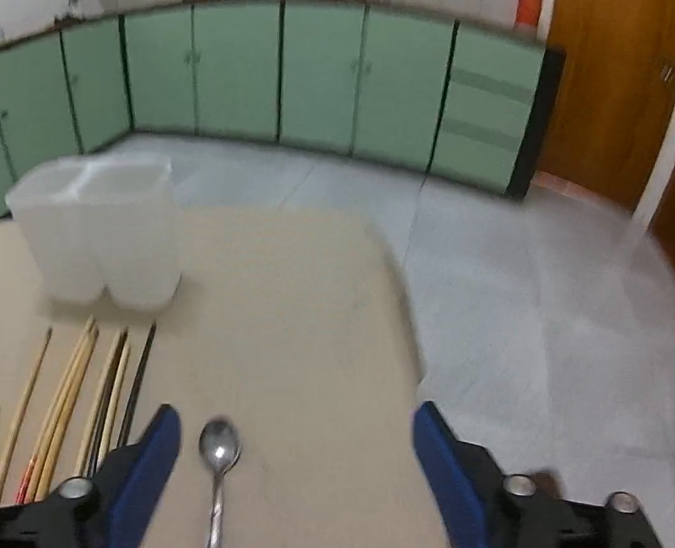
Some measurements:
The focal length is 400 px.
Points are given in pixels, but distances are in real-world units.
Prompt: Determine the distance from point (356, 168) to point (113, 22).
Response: 5.1 ft

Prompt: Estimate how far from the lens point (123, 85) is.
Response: 5.9 ft

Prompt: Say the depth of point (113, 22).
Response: 5.0 ft

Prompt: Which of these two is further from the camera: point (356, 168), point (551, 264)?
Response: Point (356, 168)

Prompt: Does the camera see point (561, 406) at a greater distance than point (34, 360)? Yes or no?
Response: Yes

